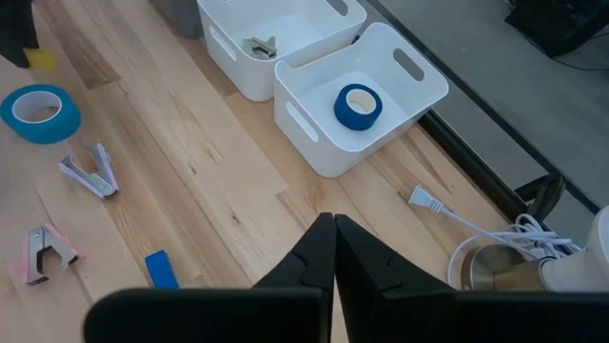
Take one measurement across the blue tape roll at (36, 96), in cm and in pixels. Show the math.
Actual size ≈ 6.1 cm
Edges: (20, 135), (64, 91)
Size in pixels = √((64 - 20)² + (135 - 91)²) = 62 px
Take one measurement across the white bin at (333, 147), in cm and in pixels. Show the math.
Actual size ≈ 20.8 cm
Edges: (286, 134), (412, 47)
Size in pixels = √((412 - 286)² + (134 - 47)²) = 153 px
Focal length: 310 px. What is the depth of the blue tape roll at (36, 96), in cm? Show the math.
Distance from the camera = focal length · actual size / size in pixels = 310 · 6.1 / 62 = 30.5 cm
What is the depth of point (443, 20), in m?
2.122
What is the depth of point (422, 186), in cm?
41.0
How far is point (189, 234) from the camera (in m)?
0.319
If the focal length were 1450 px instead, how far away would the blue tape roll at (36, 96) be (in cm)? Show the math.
Distance from the camera = focal length · actual size / size in pixels = 1450 · 6.1 / 62 = 142.7 cm
